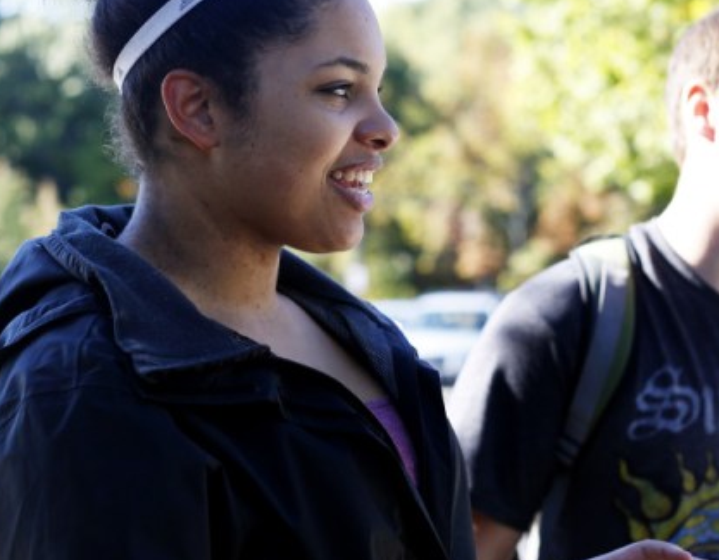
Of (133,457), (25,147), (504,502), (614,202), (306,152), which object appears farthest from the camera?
(25,147)

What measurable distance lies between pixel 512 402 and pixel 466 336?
22210mm

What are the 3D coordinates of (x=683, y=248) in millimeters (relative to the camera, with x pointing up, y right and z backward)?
(60, 624, -3058)

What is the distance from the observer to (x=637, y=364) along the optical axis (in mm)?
2888

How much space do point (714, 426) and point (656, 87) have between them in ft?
34.6

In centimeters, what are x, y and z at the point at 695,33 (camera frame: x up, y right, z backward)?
(50, 68, -320)

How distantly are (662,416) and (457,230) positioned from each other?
4584cm

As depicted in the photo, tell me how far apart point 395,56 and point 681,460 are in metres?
54.0

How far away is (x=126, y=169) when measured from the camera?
85.1 inches

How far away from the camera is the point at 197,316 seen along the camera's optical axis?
5.84ft

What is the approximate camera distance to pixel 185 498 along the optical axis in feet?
5.25

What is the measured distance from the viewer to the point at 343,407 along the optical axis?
1838mm

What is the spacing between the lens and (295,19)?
6.22 feet

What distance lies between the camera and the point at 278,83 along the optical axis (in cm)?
188

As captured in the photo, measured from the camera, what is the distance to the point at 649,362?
114 inches

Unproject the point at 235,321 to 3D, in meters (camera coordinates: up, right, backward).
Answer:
(-0.05, -0.15, -1.95)

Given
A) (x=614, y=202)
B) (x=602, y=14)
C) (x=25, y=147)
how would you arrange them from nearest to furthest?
1. (x=602, y=14)
2. (x=614, y=202)
3. (x=25, y=147)

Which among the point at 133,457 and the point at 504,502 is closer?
the point at 133,457

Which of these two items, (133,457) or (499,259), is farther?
(499,259)

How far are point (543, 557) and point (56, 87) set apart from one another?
5278cm

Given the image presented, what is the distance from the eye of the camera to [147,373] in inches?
65.1

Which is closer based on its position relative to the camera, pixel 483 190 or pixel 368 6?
pixel 368 6

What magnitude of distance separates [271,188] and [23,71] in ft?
178
